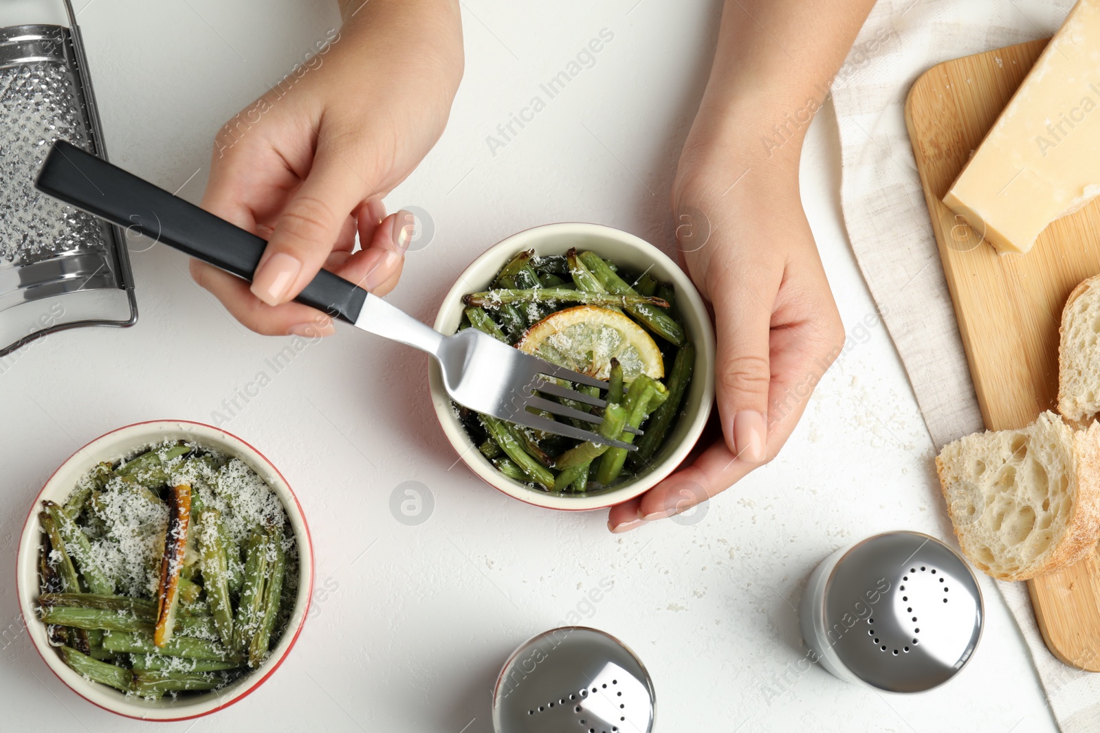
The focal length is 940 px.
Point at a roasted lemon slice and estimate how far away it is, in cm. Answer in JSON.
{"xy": [594, 343], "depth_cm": 33.8}
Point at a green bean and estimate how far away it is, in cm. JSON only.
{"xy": [561, 296], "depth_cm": 34.6}
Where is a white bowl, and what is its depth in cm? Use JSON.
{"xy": [121, 450], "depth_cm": 33.8}
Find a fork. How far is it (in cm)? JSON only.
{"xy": [330, 295], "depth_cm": 30.3}
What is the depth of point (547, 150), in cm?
40.5
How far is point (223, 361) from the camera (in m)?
0.38
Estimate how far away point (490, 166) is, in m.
0.40
